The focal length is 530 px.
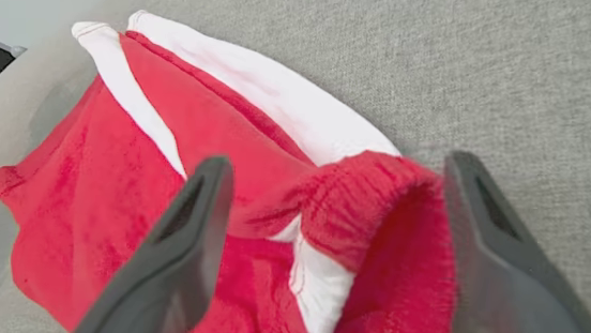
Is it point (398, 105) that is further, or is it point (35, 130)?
point (35, 130)

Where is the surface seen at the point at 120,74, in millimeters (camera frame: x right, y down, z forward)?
(-94, -50, 285)

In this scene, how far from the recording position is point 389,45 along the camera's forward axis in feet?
0.669

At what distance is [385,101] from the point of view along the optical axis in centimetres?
19.5

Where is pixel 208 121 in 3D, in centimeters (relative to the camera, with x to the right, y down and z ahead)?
(-3.7, -1.9, 22.5)

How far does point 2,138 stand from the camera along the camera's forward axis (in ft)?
1.624

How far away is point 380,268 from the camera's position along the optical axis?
0.136 m

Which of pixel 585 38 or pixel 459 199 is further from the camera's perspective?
pixel 585 38

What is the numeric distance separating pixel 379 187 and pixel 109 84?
211 millimetres

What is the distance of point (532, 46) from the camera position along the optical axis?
0.162 meters

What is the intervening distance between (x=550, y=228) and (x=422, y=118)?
58 millimetres

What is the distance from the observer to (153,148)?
25.0 centimetres

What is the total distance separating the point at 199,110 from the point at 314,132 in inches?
2.33

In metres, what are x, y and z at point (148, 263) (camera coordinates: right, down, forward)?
(-0.022, 0.014, 0.082)

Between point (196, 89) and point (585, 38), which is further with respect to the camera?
point (196, 89)

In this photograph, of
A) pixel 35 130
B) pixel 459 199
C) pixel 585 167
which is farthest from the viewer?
pixel 35 130

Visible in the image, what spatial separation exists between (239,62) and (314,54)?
3.7 centimetres

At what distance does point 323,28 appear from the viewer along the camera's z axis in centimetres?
23.5

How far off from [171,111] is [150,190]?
3.6 cm

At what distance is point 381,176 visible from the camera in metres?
0.125

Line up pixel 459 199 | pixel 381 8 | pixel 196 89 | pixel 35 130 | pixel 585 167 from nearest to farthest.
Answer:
1. pixel 459 199
2. pixel 585 167
3. pixel 381 8
4. pixel 196 89
5. pixel 35 130

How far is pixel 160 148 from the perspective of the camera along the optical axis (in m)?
0.243

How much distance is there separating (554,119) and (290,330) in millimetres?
95
